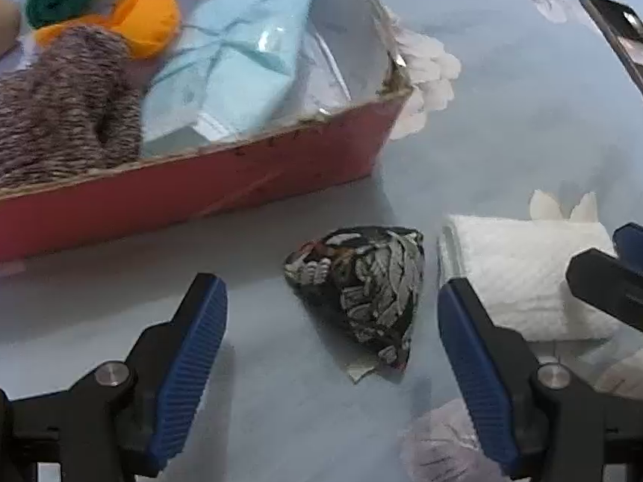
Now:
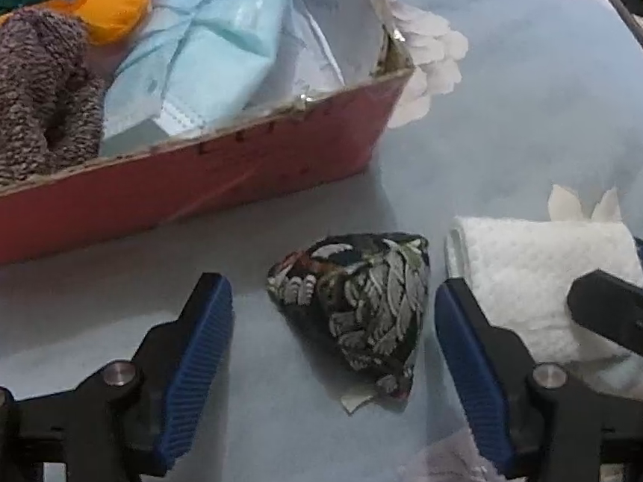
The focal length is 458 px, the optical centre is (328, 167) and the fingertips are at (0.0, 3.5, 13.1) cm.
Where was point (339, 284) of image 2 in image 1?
[351, 263]
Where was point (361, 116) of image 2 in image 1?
[368, 129]
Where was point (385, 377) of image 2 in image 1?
[386, 348]
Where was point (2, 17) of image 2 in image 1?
[44, 29]
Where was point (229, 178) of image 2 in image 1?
[257, 178]
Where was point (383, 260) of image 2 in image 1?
[386, 245]
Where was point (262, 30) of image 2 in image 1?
[284, 52]
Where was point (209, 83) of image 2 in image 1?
[238, 97]
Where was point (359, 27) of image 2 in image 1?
[366, 51]
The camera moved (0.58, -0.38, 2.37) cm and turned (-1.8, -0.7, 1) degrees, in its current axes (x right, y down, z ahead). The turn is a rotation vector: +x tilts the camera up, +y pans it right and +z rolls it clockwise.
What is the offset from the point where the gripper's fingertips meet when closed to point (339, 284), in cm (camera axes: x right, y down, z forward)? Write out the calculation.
Same point in image 1: (351, 263)
Lens distortion: small
Without the rotation = (351, 263) rotated by (1.8, 0.7, -1) degrees = (358, 248)
Parallax in y = 248 − 284 = -36 px
Pixels from centre = 248 − 167 = 81 px
Depth = (focal length × move down − pixels from centre × move ahead) / parallax = (458 × (-0.38) − 81 × 2.37) / (-36) = (-174.04 − 191.97) / (-36) = -366.01 / (-36) = 10.2 cm
Right of the camera = (x − centre x) × depth / focal length = (339 − 328) × 10.2 / 458 = 0.2 cm
Down from the camera = (y − centre y) × depth / focal length = (284 − 167) × 10.2 / 458 = 2.6 cm
From the fingertips = (right, down, depth) − fingertips = (0.2, 2.6, 10.2) − (0.0, 3.5, 13.1) = (0.2, -0.9, -2.9) cm
Is that point where the fingertips would close? maybe
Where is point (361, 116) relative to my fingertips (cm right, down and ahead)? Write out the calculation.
Same point in image 1: (368, 129)
Lens distortion: small
Without the rotation = (368, 129) rotated by (1.8, 0.7, -1) degrees = (373, 114)
Parallax in x = 373 − 361 = 12 px
Pixels from centre = 373 − 328 = 45 px
Depth = (focal length × move right − pixels from centre × move ahead) / parallax = (458 × 0.58 − 45 × 2.37) / 12 = (265.64 − 106.65) / 12 = 158.99 / 12 = 13.2 cm
Right of the camera = (x − centre x) × depth / focal length = (361 − 328) × 13.2 / 458 = 1.0 cm
Down from the camera = (y − centre y) × depth / focal length = (116 − 167) × 13.2 / 458 = -1.5 cm
From the fingertips = (right, down, depth) − fingertips = (1.0, -1.5, 13.2) − (0.0, 3.5, 13.1) = (1.0, -5.0, 0.1) cm
Is that point where the fingertips would close? no
